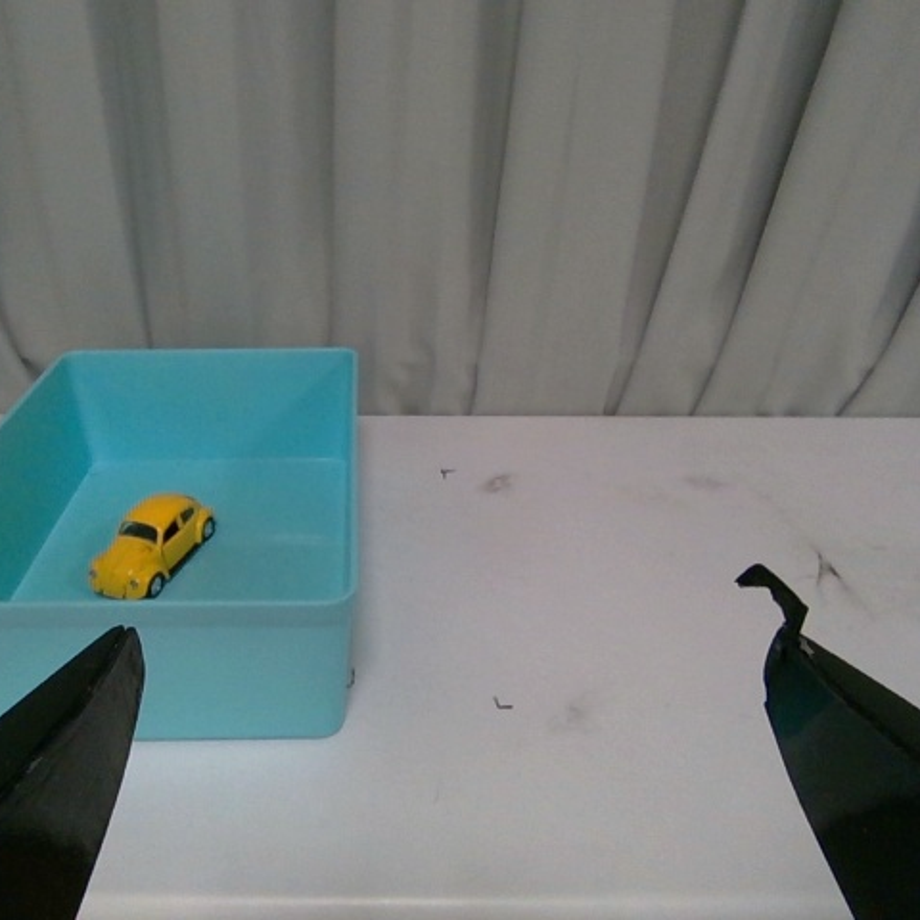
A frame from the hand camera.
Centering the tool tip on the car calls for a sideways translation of 5.6 inches left.
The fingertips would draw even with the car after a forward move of 12.8 inches.
